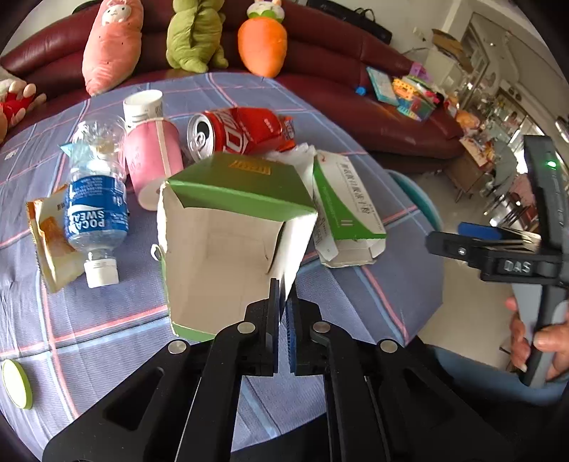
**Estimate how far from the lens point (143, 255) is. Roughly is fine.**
Approximately 7 in

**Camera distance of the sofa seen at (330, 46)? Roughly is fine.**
Approximately 37 in

